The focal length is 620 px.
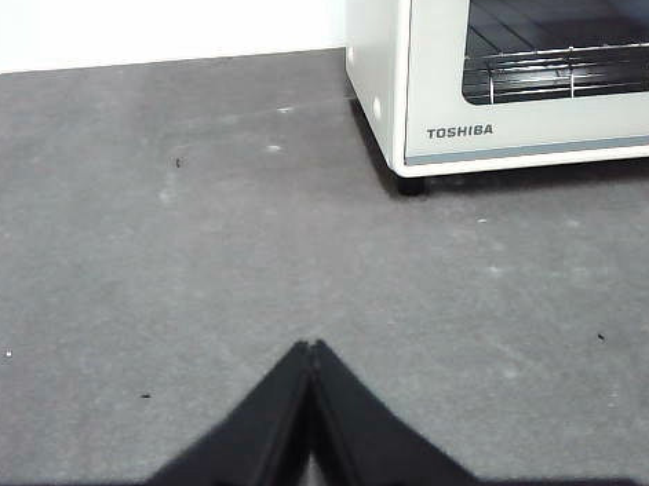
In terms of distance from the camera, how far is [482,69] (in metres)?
0.37

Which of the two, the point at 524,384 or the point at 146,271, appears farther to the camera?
the point at 146,271

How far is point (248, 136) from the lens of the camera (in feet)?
1.69

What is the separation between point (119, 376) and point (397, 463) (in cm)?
23.7

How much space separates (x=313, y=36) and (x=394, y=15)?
1.209 feet

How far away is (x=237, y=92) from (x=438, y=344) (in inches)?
14.93

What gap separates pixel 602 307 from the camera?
324 mm

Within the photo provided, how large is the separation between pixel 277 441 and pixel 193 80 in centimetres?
59.3

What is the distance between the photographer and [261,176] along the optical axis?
45.6cm

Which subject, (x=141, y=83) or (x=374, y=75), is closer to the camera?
(x=374, y=75)

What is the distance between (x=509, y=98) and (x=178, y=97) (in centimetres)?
33.8

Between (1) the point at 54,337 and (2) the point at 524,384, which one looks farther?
(1) the point at 54,337

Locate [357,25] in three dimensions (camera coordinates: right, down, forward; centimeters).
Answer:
(2.5, -16.6, 47.7)

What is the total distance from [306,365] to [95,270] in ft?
0.91

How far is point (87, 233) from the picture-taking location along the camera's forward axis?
0.40 meters

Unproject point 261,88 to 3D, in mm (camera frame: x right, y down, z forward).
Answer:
(-62, -151, 608)

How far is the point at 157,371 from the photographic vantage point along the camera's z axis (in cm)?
29.5

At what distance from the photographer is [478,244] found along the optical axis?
0.38 m

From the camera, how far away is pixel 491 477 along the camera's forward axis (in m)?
0.24

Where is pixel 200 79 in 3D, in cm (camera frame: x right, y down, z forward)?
(-12.7, -16.9, 63.8)

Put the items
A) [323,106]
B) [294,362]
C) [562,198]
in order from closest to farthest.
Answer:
[294,362] < [562,198] < [323,106]

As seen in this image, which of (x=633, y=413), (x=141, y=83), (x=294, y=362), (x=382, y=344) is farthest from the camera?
(x=141, y=83)

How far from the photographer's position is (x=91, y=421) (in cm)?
27.0
